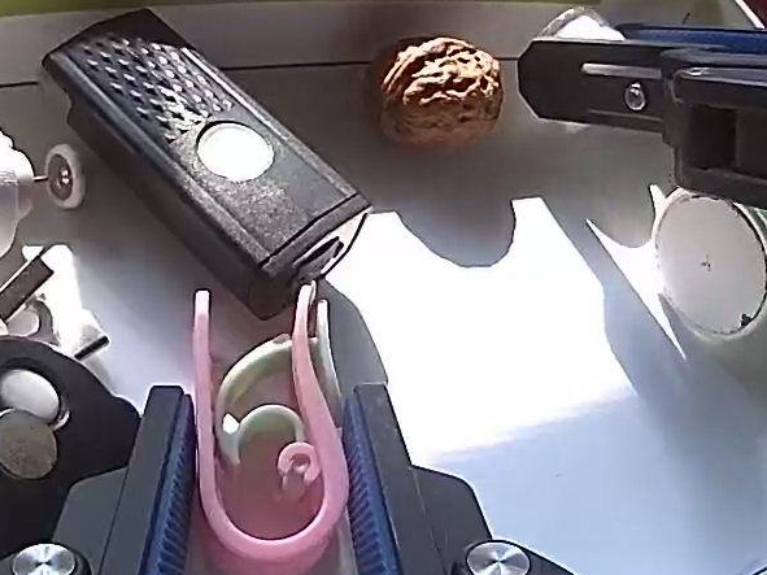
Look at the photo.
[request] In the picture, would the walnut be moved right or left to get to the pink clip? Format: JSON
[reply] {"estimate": "left"}
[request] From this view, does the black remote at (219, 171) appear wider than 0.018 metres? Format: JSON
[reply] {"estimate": true}
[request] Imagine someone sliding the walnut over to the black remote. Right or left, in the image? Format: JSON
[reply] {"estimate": "left"}
